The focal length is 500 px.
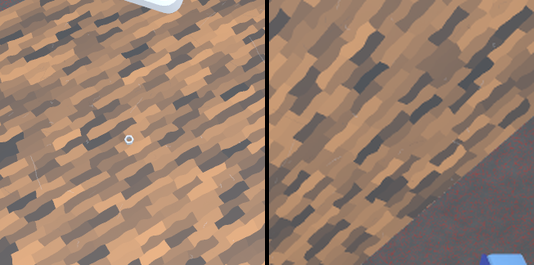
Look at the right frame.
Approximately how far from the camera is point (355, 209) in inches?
20.30

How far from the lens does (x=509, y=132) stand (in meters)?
0.50

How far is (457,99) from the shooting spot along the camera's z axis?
0.46 m

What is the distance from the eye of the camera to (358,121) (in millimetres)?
455

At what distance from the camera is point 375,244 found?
549 millimetres

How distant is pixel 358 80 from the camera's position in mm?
432
